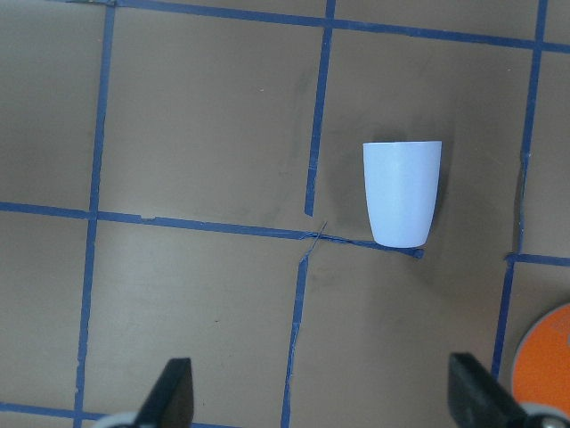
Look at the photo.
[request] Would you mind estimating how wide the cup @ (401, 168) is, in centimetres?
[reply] 6.8 centimetres
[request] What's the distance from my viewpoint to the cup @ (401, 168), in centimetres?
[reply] 39.9 centimetres
